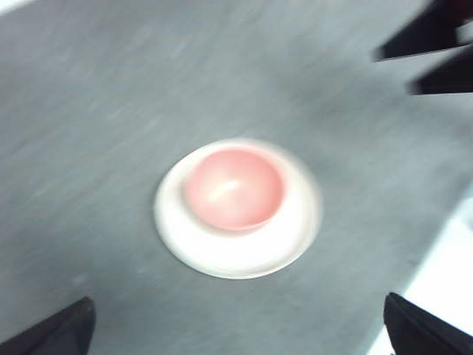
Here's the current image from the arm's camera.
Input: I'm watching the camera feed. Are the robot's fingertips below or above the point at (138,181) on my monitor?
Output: below
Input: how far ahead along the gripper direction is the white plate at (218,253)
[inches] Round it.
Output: 13
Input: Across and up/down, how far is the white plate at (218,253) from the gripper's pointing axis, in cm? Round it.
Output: 3 to the left, 15 down
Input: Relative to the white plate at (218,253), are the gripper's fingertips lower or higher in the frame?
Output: lower
